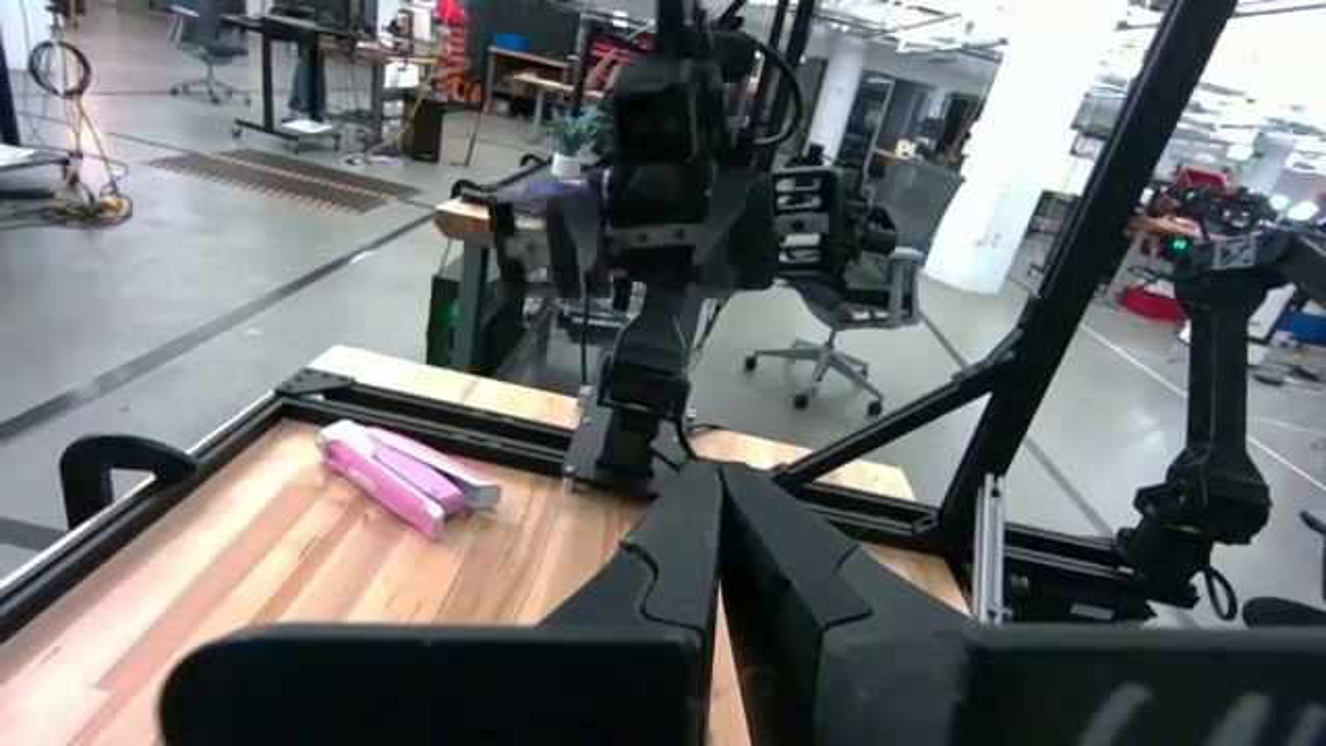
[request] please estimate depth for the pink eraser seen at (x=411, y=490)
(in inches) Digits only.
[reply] 23.9
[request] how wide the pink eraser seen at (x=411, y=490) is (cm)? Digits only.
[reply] 4.6
